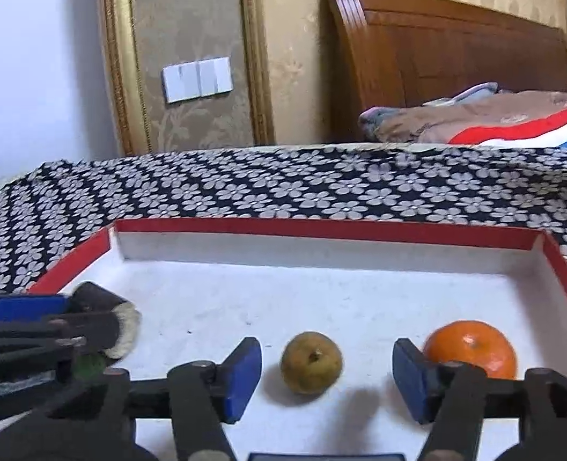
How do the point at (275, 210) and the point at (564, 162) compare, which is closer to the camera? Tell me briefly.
The closer one is the point at (275, 210).
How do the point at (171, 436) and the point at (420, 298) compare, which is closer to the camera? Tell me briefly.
The closer one is the point at (171, 436).
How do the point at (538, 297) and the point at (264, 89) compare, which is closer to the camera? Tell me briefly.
The closer one is the point at (538, 297).
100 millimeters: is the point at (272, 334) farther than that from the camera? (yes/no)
Yes
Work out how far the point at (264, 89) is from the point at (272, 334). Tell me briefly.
Looks like 932 millimeters.
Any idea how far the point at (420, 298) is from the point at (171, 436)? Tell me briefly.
My estimate is 158 millimeters.
